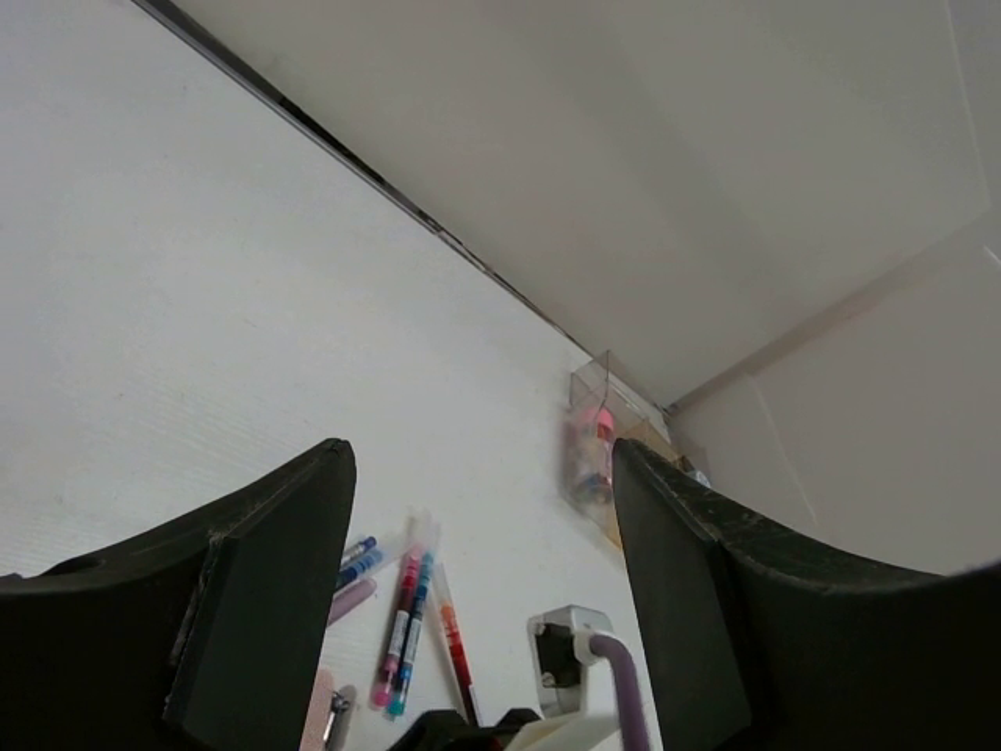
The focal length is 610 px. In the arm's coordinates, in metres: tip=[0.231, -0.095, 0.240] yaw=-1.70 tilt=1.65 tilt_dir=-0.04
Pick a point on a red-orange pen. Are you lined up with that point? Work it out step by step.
Red-orange pen: at (440, 585)
Where the gripper would land if lowered straight down: (102, 689)
Error right in the picture ≈ 0.182 m
Error up in the picture ≈ 0.117 m
Picture right, in the arm's axes = (cos(yaw), sin(yaw)) = (cos(-1.70), sin(-1.70)) = (-0.129, -0.992)
Picture up, in the arm's axes = (-sin(yaw), cos(yaw)) = (0.992, -0.129)
Move = error right * picture right + error up * picture up = 0.182 * (-0.129, -0.992) + 0.117 * (0.992, -0.129) = (0.093, -0.196) m
New position = tip + move = (0.231, -0.095) + (0.093, -0.196) = (0.324, -0.291) m
Distance to move = sqrt(0.093^2 + (-0.196)^2) = 0.217 m
Lined up (within 0.02 m)? 0.217 >= 0.02, so no
